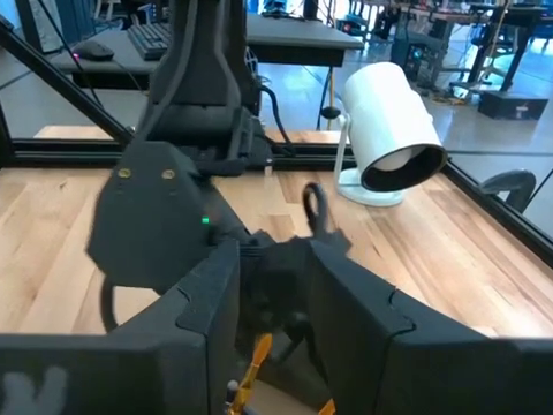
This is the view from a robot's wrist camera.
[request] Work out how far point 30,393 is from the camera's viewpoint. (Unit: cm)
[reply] 3.4 centimetres from the camera.
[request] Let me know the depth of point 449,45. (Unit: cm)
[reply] The depth is 428.4 centimetres.
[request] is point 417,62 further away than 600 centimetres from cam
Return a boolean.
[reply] false
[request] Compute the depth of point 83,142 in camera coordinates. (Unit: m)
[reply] It's roughly 0.586 metres from the lens.
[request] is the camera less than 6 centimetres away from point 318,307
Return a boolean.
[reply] false
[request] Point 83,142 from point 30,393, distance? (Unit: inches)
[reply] It's about 25.1 inches.
